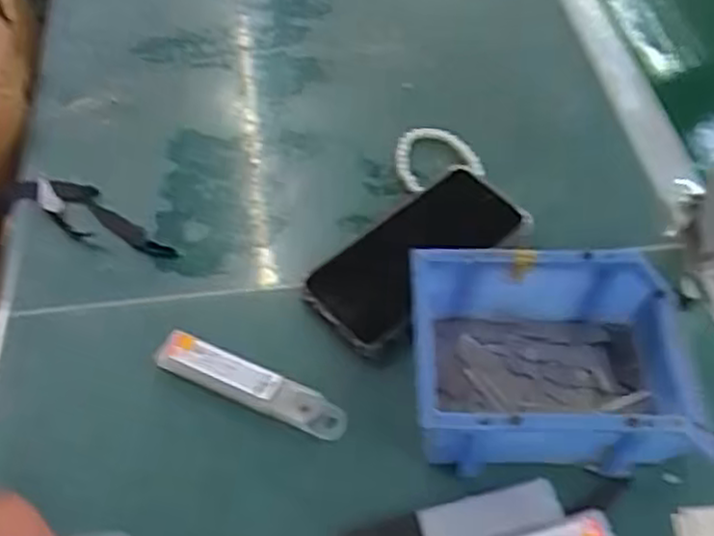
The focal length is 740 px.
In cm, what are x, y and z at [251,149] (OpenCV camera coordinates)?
(-8.4, -9.5, 60.2)

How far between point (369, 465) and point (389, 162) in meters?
0.247

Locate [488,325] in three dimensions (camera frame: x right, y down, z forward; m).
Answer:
(0.089, 0.039, 0.504)

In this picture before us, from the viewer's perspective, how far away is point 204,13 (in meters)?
0.716

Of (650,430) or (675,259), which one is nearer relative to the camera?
(650,430)

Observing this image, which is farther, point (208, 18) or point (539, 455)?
point (208, 18)

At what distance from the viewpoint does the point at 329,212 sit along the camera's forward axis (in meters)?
0.560

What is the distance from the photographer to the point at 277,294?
51.7cm

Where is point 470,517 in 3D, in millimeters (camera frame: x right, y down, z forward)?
(65, 141, 420)

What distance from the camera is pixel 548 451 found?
42.7 cm

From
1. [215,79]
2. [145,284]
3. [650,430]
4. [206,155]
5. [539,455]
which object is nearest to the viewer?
[650,430]

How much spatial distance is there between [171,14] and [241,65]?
0.368 ft

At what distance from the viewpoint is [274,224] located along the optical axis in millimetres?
561

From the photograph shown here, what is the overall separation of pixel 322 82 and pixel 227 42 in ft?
0.349

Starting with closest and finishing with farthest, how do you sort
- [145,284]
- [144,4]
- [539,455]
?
[539,455], [145,284], [144,4]

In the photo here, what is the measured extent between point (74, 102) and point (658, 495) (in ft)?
1.736

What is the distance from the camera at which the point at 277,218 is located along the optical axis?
564 millimetres

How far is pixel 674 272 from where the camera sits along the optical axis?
1.789ft

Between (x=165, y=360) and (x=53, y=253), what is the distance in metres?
0.143

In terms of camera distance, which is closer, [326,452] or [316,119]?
[326,452]

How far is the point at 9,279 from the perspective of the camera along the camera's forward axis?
20.91 inches

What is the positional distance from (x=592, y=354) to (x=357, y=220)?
0.630 feet

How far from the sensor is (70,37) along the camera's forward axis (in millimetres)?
706
